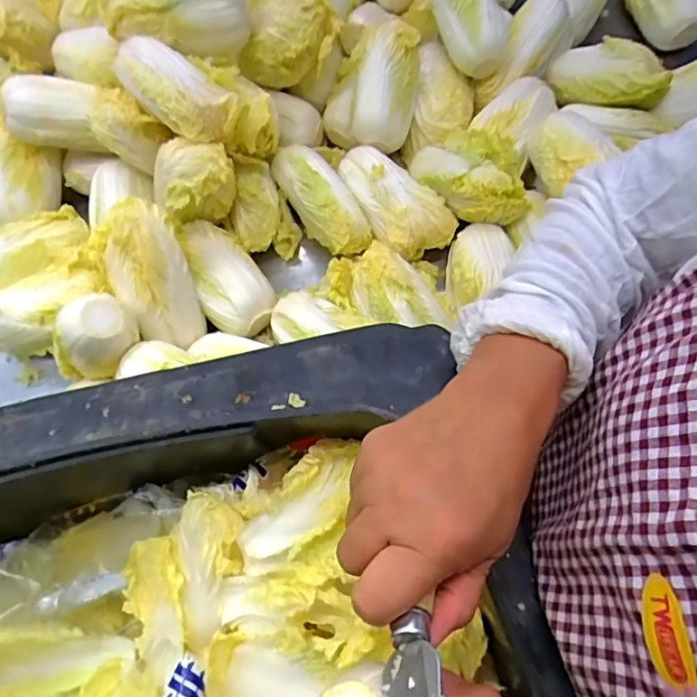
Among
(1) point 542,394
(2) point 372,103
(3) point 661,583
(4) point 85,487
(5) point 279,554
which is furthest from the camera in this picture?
(2) point 372,103

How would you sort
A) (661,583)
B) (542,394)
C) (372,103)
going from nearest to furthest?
(661,583) < (542,394) < (372,103)

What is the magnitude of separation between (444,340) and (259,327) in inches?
8.49

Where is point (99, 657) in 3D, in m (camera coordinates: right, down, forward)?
(-0.195, 0.242, 0.419)

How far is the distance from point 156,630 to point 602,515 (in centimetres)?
34.5

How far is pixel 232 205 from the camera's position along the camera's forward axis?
551 mm

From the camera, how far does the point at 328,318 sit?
1.661 ft

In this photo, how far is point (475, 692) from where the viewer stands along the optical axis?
243 millimetres

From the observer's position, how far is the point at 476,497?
0.778 ft

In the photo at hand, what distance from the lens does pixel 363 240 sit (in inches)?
21.98

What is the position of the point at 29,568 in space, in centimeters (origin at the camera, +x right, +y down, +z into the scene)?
(-26.6, 18.3, 44.6)

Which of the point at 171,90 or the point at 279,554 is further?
the point at 171,90

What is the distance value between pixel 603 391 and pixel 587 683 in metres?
0.149

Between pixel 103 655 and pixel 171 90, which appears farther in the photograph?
pixel 171 90

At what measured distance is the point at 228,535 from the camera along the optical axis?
41.8cm

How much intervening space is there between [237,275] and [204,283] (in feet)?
0.111

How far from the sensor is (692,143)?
282 millimetres

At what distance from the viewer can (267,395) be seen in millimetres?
391

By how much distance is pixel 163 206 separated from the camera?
51.4 centimetres

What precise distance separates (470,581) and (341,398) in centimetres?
16.6

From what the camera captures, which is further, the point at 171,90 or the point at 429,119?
the point at 429,119

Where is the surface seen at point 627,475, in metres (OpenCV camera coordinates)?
(0.133, 0.060, 0.255)

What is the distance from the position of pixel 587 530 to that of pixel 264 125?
1.489 ft
